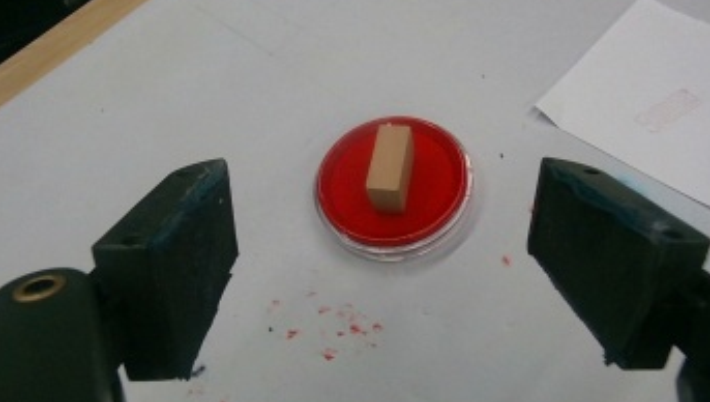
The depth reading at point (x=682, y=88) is 23.1 cm.
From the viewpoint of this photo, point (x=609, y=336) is 8.4 cm away.
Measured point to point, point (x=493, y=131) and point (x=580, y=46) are 7.7 cm apart.
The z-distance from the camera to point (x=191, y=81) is 32.0 cm.
